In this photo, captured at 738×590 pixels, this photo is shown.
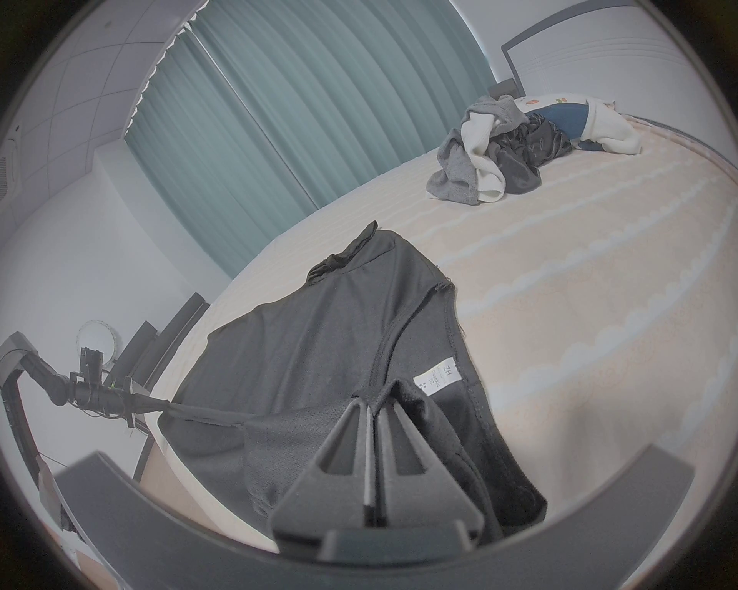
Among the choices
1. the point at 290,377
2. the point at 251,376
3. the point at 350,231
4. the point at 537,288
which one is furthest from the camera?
the point at 350,231

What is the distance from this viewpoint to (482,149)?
0.227m

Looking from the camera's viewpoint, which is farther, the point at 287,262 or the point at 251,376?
the point at 287,262

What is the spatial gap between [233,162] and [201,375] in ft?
6.184

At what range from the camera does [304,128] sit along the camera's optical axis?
1.161 m

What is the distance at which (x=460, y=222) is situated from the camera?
25.3 centimetres

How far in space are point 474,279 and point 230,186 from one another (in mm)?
2163

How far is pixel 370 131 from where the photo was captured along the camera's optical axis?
3.788ft

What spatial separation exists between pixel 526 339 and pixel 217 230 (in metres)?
2.574

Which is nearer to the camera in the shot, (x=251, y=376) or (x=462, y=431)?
(x=462, y=431)

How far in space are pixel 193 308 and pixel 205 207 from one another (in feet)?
3.631

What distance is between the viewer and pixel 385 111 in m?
1.049

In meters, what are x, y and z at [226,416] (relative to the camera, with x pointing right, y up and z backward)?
(-0.164, -0.141, -0.179)

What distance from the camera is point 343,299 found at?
0.826 feet

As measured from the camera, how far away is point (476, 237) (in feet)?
0.693

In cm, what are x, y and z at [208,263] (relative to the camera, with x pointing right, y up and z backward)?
(-197.7, 39.2, -203.9)

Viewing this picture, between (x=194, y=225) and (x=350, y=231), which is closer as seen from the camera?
(x=350, y=231)

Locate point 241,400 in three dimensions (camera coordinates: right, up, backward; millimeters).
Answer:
(-156, -128, -201)

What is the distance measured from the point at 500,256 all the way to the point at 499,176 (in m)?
0.163

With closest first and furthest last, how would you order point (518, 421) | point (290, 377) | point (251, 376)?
point (518, 421), point (290, 377), point (251, 376)

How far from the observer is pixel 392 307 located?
19.1cm

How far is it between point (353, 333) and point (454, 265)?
12.7 cm

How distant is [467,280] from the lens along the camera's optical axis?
0.176 metres
